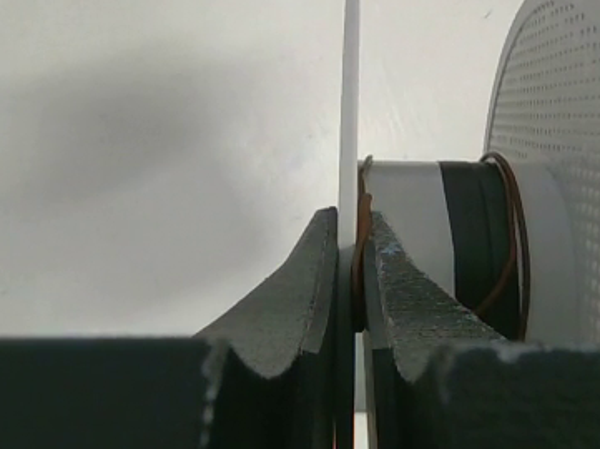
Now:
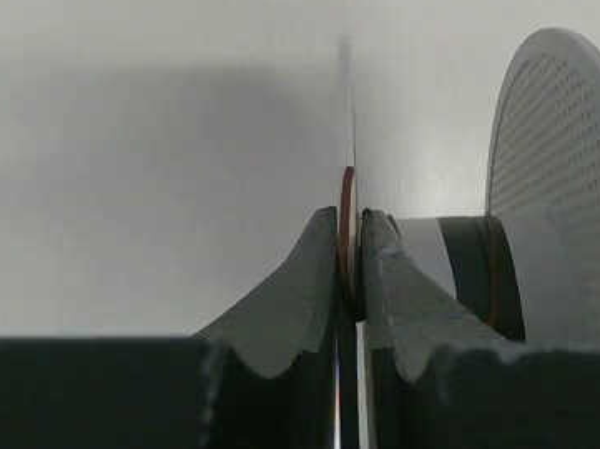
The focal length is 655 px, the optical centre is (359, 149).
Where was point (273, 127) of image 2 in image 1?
[5, 187]
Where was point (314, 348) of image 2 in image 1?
on the gripper
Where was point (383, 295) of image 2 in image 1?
on the gripper
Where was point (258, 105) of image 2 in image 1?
out of view
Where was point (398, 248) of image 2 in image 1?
on the gripper
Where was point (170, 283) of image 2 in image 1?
out of view
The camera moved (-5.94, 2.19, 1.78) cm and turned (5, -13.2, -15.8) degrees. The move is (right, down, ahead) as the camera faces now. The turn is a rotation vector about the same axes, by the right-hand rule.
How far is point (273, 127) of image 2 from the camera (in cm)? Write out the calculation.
Match in image 1: (5, 187)
Lens distortion: small
Corrected for the turn = (5, 187) rotated by (-5, 13.2, 15.8) degrees = (174, 168)
Parallax in x = 174 - 273 = -99 px
Pixels from centre = 174 - 359 = -185 px
Depth = (focal length * move right - pixels from centre * move ahead) / parallax = (655 * (-5.94) - (-185) * 1.78) / (-99) = (-3890.7 - (-329.3)) / (-99) = -3561.4 / (-99) = 36.0 cm
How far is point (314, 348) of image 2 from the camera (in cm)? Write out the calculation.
Match in image 1: it moves with the camera, so can't triangulate
Estimated depth ≈ 7.3 cm
